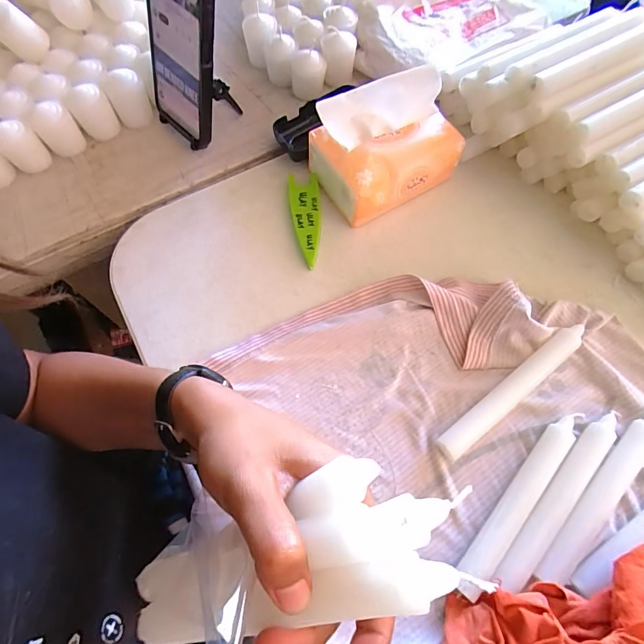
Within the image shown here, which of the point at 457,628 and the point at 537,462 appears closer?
the point at 457,628

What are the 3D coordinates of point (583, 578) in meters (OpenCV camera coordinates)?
(0.178, 0.174, 0.265)

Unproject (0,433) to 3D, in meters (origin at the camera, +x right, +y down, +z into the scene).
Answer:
(-0.200, 0.069, 0.242)

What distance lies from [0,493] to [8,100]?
39.2cm

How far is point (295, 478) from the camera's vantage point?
179 millimetres

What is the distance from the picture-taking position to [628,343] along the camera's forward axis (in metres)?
0.337

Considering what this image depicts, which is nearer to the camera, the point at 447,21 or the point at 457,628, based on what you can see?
the point at 457,628

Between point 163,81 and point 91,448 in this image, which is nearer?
point 91,448

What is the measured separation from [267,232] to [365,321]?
13.7 cm

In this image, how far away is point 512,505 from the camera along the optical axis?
287mm

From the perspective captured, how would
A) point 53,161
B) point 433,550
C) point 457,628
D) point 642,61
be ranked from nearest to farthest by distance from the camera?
point 457,628
point 433,550
point 642,61
point 53,161

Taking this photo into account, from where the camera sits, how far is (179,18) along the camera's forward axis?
0.330 meters

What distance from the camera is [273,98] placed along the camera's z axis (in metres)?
0.454

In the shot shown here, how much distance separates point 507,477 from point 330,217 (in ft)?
0.927

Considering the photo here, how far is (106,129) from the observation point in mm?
428

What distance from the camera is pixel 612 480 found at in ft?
0.953

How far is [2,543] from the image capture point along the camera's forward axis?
0.652 ft

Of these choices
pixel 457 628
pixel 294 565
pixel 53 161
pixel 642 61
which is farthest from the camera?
pixel 53 161

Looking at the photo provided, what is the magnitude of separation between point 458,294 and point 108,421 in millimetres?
294

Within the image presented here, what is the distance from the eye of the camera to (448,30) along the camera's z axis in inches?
17.69

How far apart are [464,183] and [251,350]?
11.17 inches

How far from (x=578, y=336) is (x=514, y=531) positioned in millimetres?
165

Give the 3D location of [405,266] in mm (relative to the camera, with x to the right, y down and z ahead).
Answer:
(80, -54, 374)
